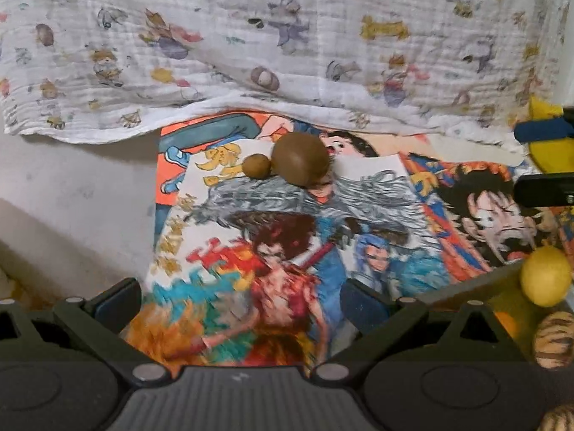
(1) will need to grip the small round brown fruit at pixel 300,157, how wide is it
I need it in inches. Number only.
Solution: 2.3
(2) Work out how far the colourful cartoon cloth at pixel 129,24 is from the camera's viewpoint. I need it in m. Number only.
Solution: 0.328
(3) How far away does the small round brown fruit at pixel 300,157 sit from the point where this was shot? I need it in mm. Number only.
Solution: 298
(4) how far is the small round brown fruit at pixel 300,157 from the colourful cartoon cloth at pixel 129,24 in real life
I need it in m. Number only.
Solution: 0.271
